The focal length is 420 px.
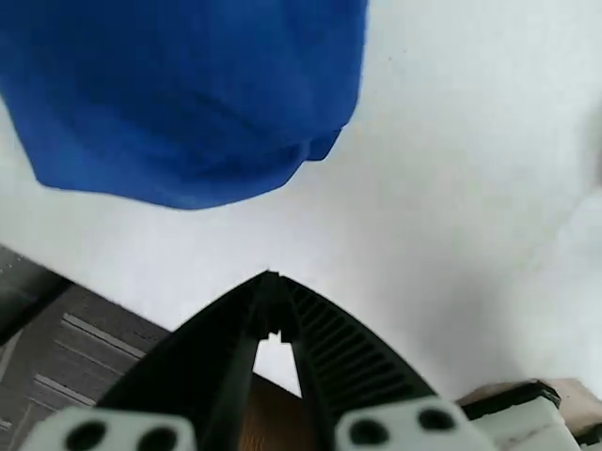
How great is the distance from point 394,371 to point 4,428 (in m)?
1.457

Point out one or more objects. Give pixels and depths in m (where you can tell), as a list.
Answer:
- blue shirt [189, 95]
- desk [451, 141]: 0.193 m

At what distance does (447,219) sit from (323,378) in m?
0.140

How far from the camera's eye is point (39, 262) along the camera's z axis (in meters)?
0.225

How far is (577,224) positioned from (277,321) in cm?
16.3

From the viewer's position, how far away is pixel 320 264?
21.8cm

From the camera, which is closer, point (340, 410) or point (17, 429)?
point (340, 410)

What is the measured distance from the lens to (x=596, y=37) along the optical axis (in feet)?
0.573

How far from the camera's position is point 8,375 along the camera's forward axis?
108.8 centimetres

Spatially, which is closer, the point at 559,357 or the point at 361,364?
the point at 361,364

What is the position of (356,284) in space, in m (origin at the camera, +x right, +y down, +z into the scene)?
(0.029, 0.031, 0.222)

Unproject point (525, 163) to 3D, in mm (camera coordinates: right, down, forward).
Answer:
(103, -29, 195)

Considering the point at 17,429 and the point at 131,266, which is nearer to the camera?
the point at 131,266

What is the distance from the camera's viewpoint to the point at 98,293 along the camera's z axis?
0.753 ft

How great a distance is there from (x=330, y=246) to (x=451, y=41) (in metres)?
0.106

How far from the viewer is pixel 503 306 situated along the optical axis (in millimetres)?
223

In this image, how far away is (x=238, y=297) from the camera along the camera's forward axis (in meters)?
0.119

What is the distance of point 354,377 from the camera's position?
8.8 cm
